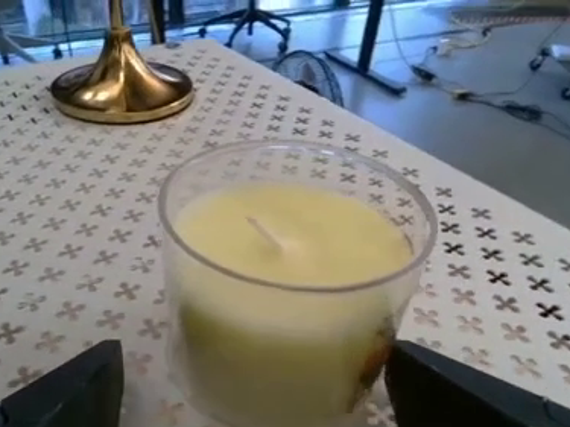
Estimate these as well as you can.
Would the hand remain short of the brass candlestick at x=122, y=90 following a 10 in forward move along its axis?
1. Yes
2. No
2.
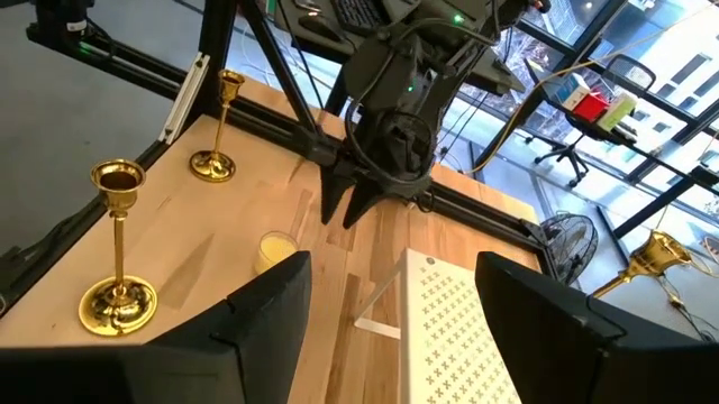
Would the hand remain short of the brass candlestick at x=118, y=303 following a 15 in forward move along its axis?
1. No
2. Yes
1.
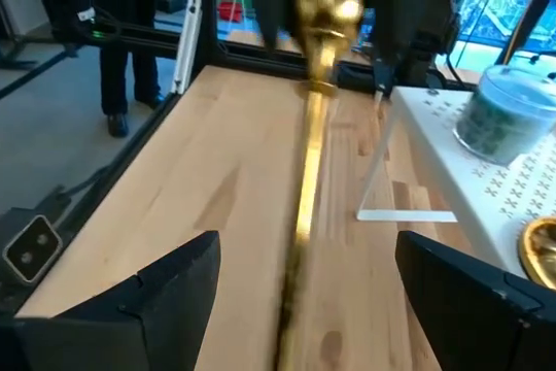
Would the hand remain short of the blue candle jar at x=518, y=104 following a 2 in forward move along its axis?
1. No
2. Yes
2.
